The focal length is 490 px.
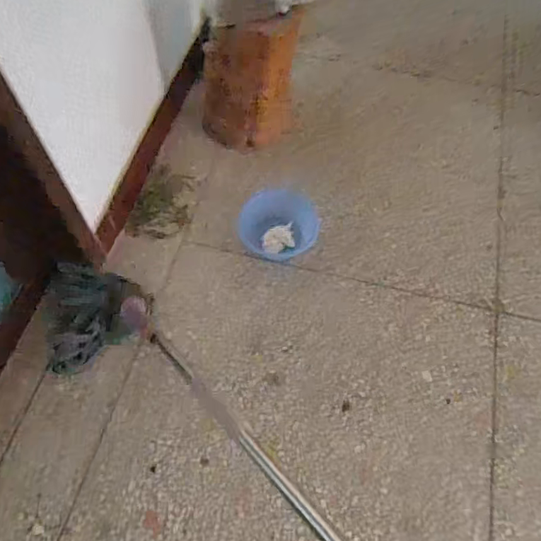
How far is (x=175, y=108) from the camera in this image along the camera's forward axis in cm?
171.6

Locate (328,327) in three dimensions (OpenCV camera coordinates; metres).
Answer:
(0.156, 0.155, 1.329)

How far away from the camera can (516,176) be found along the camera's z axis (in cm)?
164.8

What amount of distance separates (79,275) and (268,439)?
64.8 cm

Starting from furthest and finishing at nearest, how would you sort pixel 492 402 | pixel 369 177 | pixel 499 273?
1. pixel 369 177
2. pixel 499 273
3. pixel 492 402

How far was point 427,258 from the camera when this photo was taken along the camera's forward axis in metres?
1.448

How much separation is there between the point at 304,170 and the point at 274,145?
0.137m

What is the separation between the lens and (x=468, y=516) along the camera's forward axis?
109.8 cm

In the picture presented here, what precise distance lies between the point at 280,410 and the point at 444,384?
423 mm

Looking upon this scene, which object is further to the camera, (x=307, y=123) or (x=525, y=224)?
(x=307, y=123)

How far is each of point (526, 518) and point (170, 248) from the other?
3.695 ft

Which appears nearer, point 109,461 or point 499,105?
point 109,461

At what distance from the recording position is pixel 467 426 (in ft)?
3.910

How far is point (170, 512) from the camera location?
3.601 feet

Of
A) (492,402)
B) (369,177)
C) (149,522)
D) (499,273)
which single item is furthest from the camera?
(369,177)

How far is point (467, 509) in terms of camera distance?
1.104 metres

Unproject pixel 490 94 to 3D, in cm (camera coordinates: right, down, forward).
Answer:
(80.8, -64.6, 179.6)

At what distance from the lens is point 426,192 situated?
5.200 feet

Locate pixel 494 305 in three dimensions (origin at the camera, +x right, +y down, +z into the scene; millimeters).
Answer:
(618, 97, 1352)

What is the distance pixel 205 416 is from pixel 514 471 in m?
0.738

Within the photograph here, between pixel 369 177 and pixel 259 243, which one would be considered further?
pixel 369 177

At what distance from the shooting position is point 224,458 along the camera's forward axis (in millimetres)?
1153

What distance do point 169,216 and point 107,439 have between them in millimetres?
659
